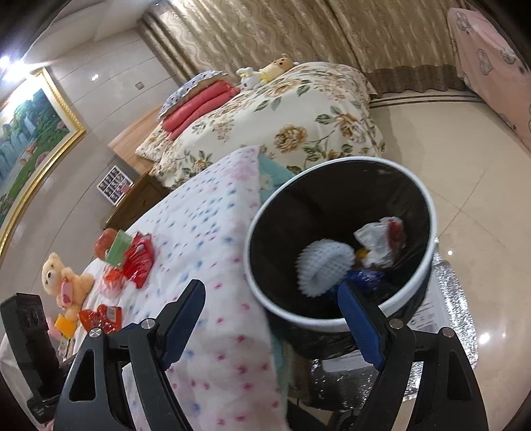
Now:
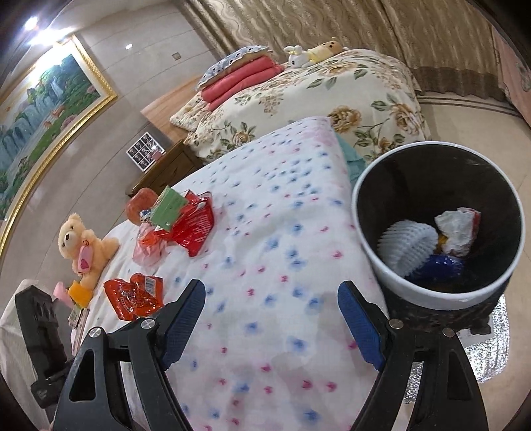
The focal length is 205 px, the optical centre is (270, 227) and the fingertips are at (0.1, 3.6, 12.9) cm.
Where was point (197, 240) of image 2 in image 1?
[141, 275]
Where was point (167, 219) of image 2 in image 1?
[118, 260]
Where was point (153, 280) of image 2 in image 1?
[114, 309]
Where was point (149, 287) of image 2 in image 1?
[111, 315]
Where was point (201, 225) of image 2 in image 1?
[144, 263]
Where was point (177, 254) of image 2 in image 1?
[131, 287]
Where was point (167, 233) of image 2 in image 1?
[123, 270]
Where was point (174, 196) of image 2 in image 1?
[121, 240]
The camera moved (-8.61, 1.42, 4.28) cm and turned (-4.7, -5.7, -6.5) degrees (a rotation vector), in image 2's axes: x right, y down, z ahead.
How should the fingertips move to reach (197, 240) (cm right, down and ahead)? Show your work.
Same point in image 1: (141, 275)
Lens distortion: too large to triangulate
Depth ≈ 24.8 cm
Right of the camera ≈ -9.1 cm
Down from the camera ≈ 1.6 cm
Offset = (right, down, depth) - fingertips = (-9.1, 1.6, 24.8) - (0.1, 3.6, 12.9) = (-9.2, -2.0, 11.9) cm
Between the fingers? no
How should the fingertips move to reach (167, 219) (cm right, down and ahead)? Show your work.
Same point in image 1: (118, 260)
Lens distortion: too large to triangulate
Depth ≈ 23.7 cm
Right of the camera ≈ -13.0 cm
Down from the camera ≈ -1.0 cm
Offset = (right, down, depth) - fingertips = (-13.0, -1.0, 23.7) - (0.1, 3.6, 12.9) = (-13.1, -4.6, 10.8) cm
Between the fingers? no
